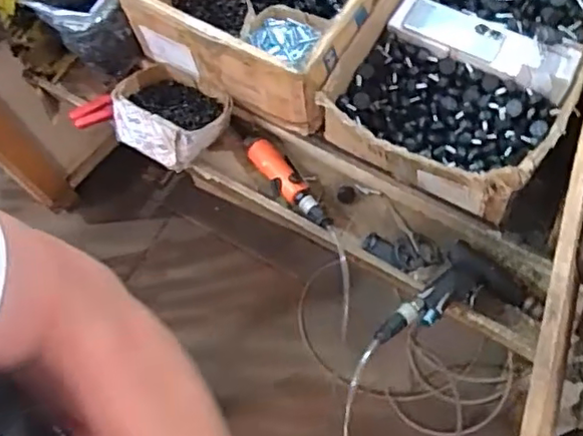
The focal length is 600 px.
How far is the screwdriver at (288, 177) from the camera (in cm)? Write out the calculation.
Edge pixels: (250, 140), (329, 227)
True span across the line of sight ≈ 18.9 cm
Span in the image = √((329 - 250)² + (227 - 140)²) = 118 px
Depth = focal length × true span / span in the image = 600 × 18.9 / 118 = 96.1 cm
